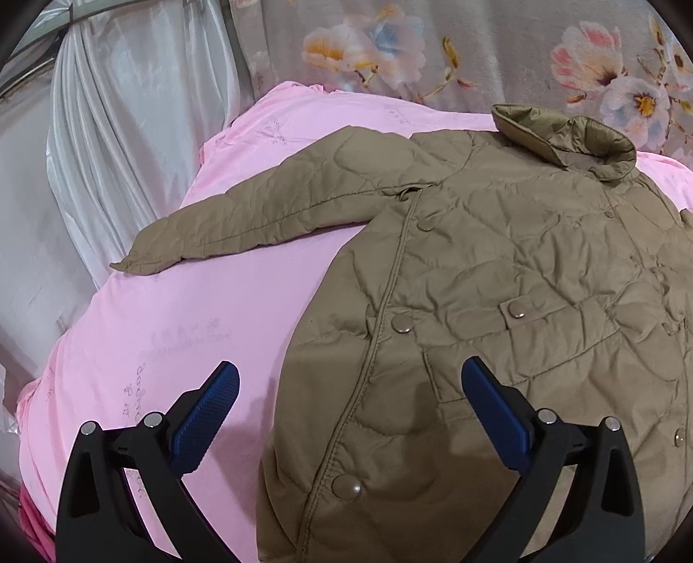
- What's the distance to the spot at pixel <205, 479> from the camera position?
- approx. 11.9 centimeters
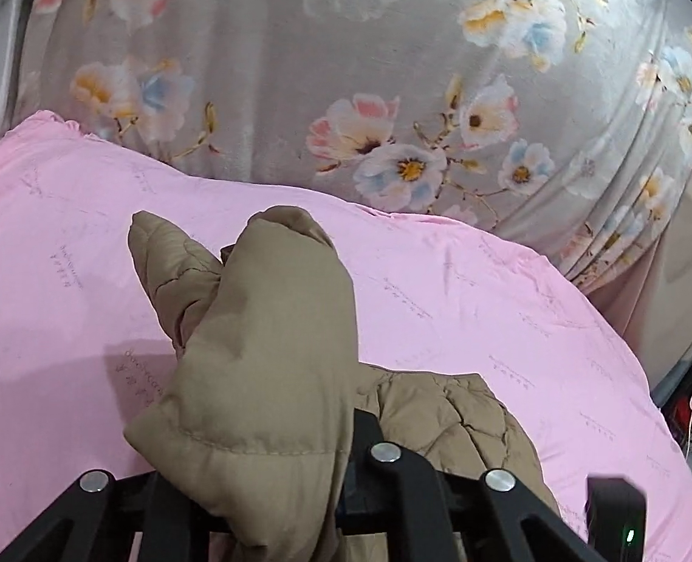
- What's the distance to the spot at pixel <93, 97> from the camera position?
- approx. 59.1 centimeters
